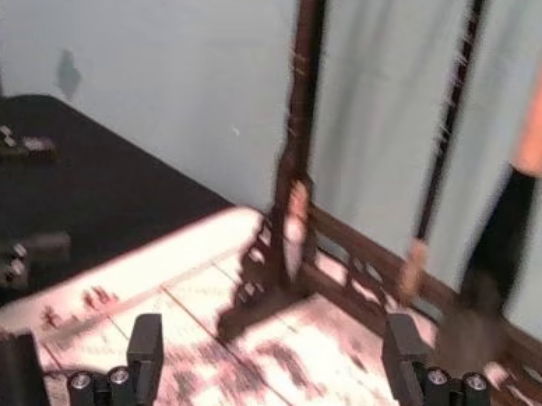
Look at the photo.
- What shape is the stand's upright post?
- It is a long, straight, narrow post that widens into a carved foot at the bottom.
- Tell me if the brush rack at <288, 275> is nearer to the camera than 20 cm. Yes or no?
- No
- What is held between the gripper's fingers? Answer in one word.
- Nothing
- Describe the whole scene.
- A dark, carved wooden stand rises from a pale surface with reddish markings, and brushes with dark handles hang at the right. A black surface is on the left and a plain pale blue-grey wall is behind. The dark fingers of a gripper show along the bottom edge, and the image is rather blurry.
